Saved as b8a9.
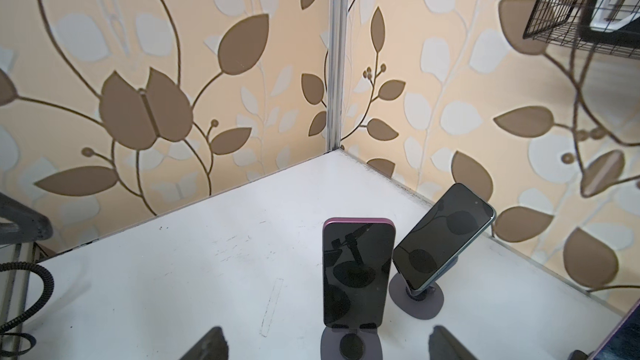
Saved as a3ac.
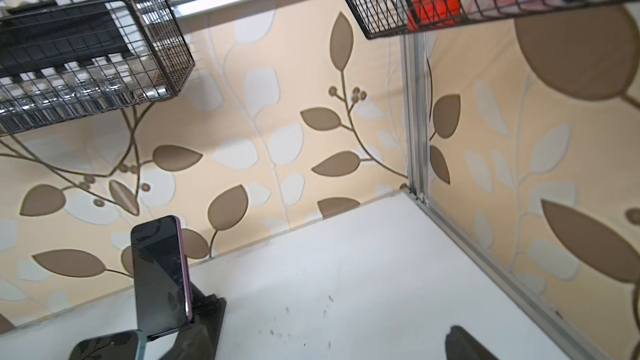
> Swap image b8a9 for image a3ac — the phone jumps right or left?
Left
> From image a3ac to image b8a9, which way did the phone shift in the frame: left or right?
Right
